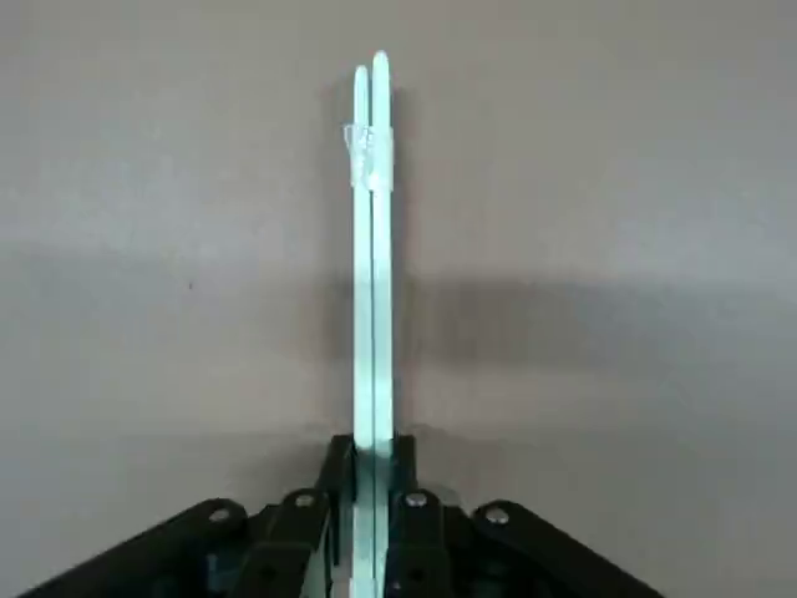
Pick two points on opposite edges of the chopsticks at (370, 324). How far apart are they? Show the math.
Real span ~ 1.2 cm
Edges: (353, 324), (392, 324)
Span in the image = 392 - 353 = 39 px
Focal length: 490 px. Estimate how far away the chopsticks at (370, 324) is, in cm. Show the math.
Distance = focal length * real span / span in the image = 490 * 1.2 / 39 = 15.1 cm
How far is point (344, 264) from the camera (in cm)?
16.9
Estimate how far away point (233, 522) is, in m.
0.102
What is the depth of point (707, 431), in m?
0.179
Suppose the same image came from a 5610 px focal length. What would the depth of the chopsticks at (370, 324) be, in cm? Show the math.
Distance = focal length * real span / span in the image = 5610 * 1.2 / 39 = 172.6 cm
